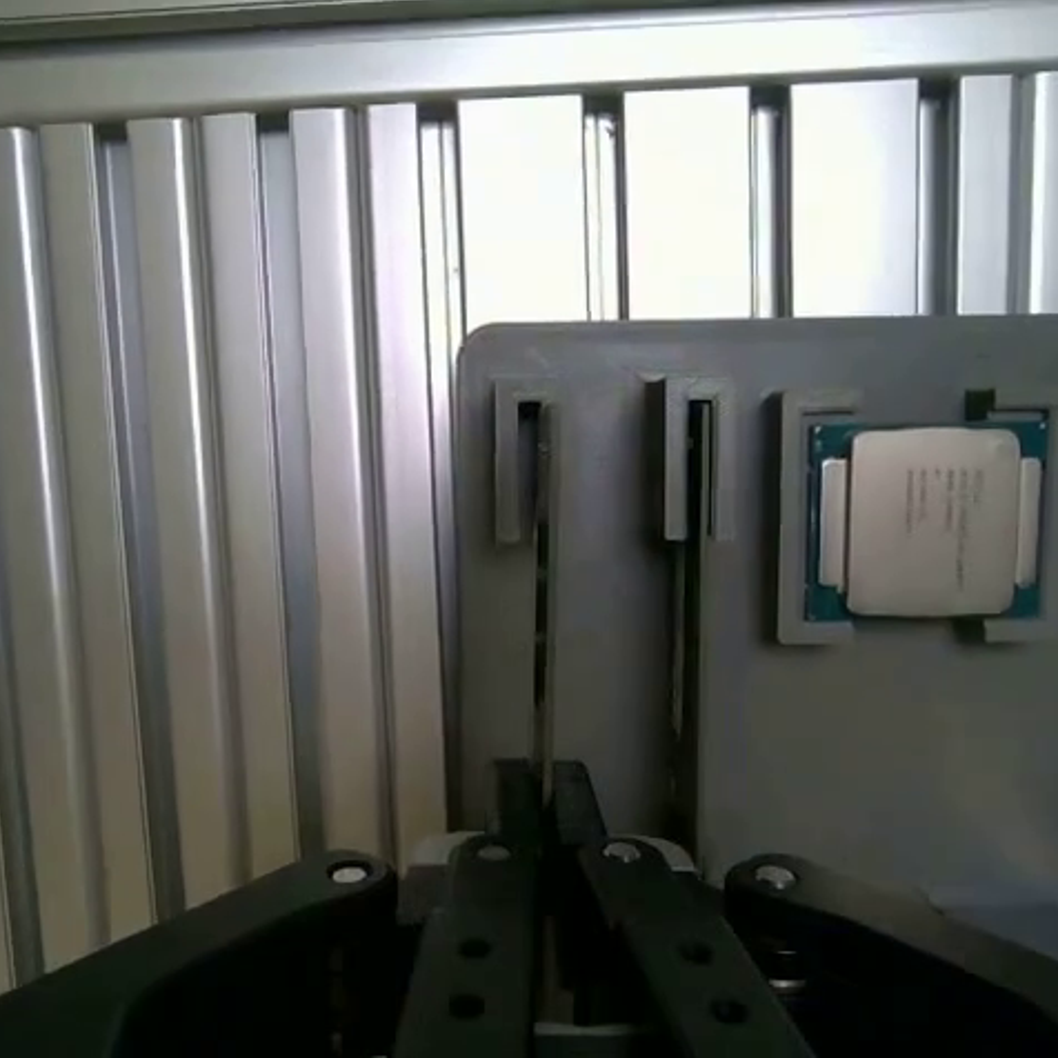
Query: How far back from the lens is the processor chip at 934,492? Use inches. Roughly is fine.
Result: Depth: 8 inches.
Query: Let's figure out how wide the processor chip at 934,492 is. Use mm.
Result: Maybe 38 millimeters.
